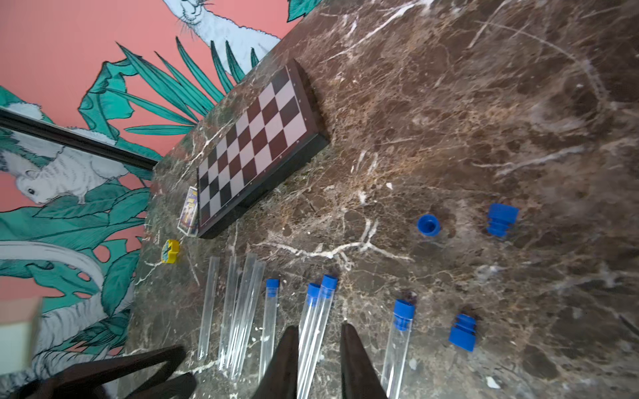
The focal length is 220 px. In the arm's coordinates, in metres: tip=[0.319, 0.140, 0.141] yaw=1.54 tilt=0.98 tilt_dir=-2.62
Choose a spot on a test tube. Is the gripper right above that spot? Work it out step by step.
Test tube: at (404, 309)
Spot straight below the gripper: (406, 310)
Gap right in the image ≈ -0.002 m
Gap up in the image ≈ 0.001 m
Image right, in the arm's axes = (cos(yaw), sin(yaw)) = (cos(1.54), sin(1.54)) = (0.031, 1.000)
Image up, in the arm's axes = (-sin(yaw), cos(yaw)) = (-1.000, 0.031)
Move = gap right * image right + gap up * image up = -0.002 * (0.031, 1.000) + 0.001 * (-1.000, 0.031) = (-0.001, -0.002) m
Target = tip + move = (0.319, 0.140) + (-0.001, -0.002) = (0.318, 0.138) m
Length of the move = sqrt((-0.001)^2 + (-0.002)^2) = 0.002 m
Lined up (within 0.02 m)? 0.002 < 0.02, so yes
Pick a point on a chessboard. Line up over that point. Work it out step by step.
Chessboard: at (276, 136)
Spot straight below the gripper: (406, 310)
Gap right in the image ≈ -0.146 m
Gap up in the image ≈ 0.201 m
Image right, in the arm's axes = (cos(yaw), sin(yaw)) = (cos(1.54), sin(1.54)) = (0.031, 1.000)
Image up, in the arm's axes = (-sin(yaw), cos(yaw)) = (-1.000, 0.031)
Move = gap right * image right + gap up * image up = -0.146 * (0.031, 1.000) + 0.201 * (-1.000, 0.031) = (-0.206, -0.140) m
Target = tip + move = (0.319, 0.140) + (-0.206, -0.140) = (0.113, 0.000) m
Length of the move = sqrt((-0.206)^2 + (-0.140)^2) = 0.249 m
Lined up already (within 0.02 m)? 0.249 >= 0.02, so no
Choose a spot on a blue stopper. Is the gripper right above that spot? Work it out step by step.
Blue stopper: at (502, 213)
Spot straight below the gripper: (406, 310)
Gap right in the image ≈ 0.074 m
Gap up in the image ≈ 0.063 m
Image right, in the arm's axes = (cos(yaw), sin(yaw)) = (cos(1.54), sin(1.54)) = (0.031, 1.000)
Image up, in the arm's axes = (-sin(yaw), cos(yaw)) = (-1.000, 0.031)
Move = gap right * image right + gap up * image up = 0.074 * (0.031, 1.000) + 0.063 * (-1.000, 0.031) = (-0.061, 0.076) m
Target = tip + move = (0.319, 0.140) + (-0.061, 0.076) = (0.258, 0.216) m
Length of the move = sqrt((-0.061)^2 + 0.076^2) = 0.097 m
Lined up (within 0.02 m)? 0.097 >= 0.02, so no
